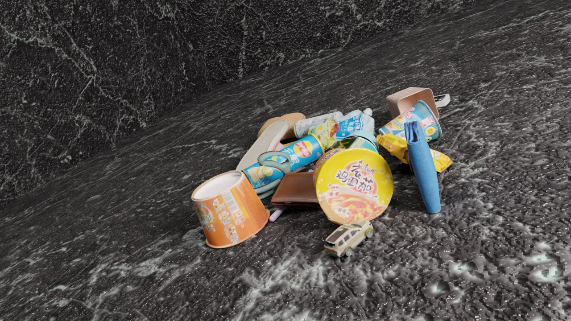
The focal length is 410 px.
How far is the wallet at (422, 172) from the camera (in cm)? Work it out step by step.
Endpoints: (409, 122), (437, 212)
True size: about 15.9 cm
Size in the image = sqrt((437 - 409)^2 + (212 - 122)^2) = 94 px
Distance from the camera = focal length * true size / size in the image = 410 * 15.9 / 94 = 69.4 cm
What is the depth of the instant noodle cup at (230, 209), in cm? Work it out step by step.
Endpoints: (213, 177), (244, 240)
True size: about 15.1 cm
Size in the image = sqrt((244 - 213)^2 + (240 - 177)^2) = 70 px
Distance from the camera = focal length * true size / size in the image = 410 * 15.1 / 70 = 88.4 cm
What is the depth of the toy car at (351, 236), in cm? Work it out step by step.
Endpoints: (330, 254), (368, 220)
True size: about 8.3 cm
Size in the image = sqrt((368 - 330)^2 + (254 - 220)^2) = 51 px
Distance from the camera = focal length * true size / size in the image = 410 * 8.3 / 51 = 66.7 cm
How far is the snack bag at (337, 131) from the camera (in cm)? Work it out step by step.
Endpoints: (308, 133), (372, 112)
True size: about 17.8 cm
Size in the image = sqrt((372 - 308)^2 + (133 - 112)^2) = 67 px
Distance from the camera = focal length * true size / size in the image = 410 * 17.8 / 67 = 108.9 cm
